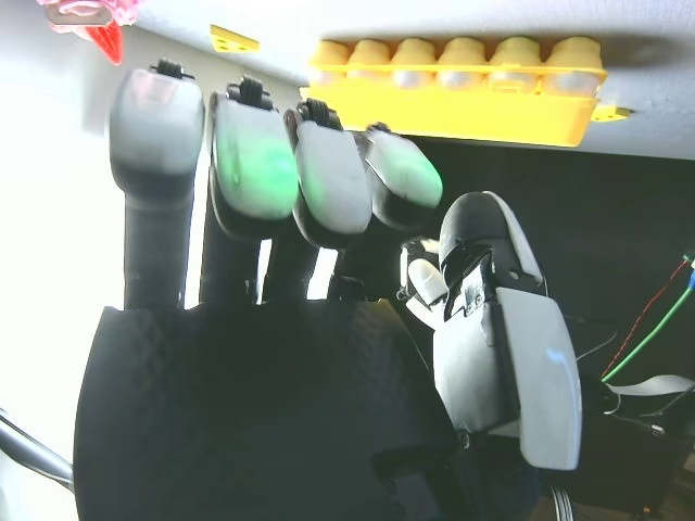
**When you look at this picture and think about how far things are from the camera, which would you say is nearer, the spot at pixel (635, 237) or the spot at pixel (540, 67)?
(a) the spot at pixel (540, 67)
(b) the spot at pixel (635, 237)**
a

**When you look at this picture and think about how far things are from the camera, which would you say is nearer, the spot at pixel (34, 36) or the spot at pixel (540, 26)?
(a) the spot at pixel (34, 36)
(b) the spot at pixel (540, 26)**
b

**When you look at this picture and think about how far things are from the camera, which would you say is nearer, the spot at pixel (365, 55) or the spot at pixel (81, 353)?
(a) the spot at pixel (81, 353)
(b) the spot at pixel (365, 55)**
b

**Camera-to-spot at pixel (42, 28) range?
(a) 30 centimeters
(b) 46 centimeters**
a

**What's the straight distance from the spot at pixel (635, 237) over to the spot at pixel (365, 55)?
(a) 152 centimeters
(b) 74 centimeters
(c) 310 centimeters**
b

